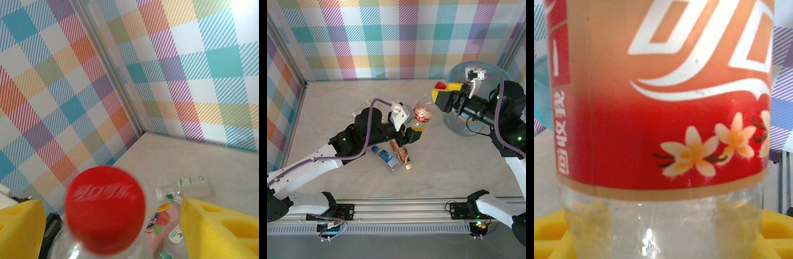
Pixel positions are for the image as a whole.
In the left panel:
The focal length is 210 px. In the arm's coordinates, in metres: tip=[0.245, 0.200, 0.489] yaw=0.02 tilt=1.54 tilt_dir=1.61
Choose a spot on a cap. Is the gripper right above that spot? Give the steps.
Cap: pixel (105, 207)
Spot straight below the gripper: (128, 234)
Offset right in the picture ≈ -0.008 m
Offset up in the picture ≈ 0.010 m
Picture right, in the arm's axes = (cos(yaw), sin(yaw)) = (cos(0.02), sin(0.02)) = (1.000, 0.020)
Picture up, in the arm's axes = (-sin(yaw), cos(yaw)) = (-0.020, 1.000)
Move = offset right × picture right + offset up × picture up = -0.008 × (1.000, 0.020) + 0.010 × (-0.020, 1.000) = (-0.008, 0.010) m
New position = tip + move = (0.245, 0.200) + (-0.008, 0.010) = (0.237, 0.210) m
Length of the move = √((-0.008)² + 0.010²) = 0.013 m
Lined up (within 0.02 m)? 0.013 < 0.02, so yes
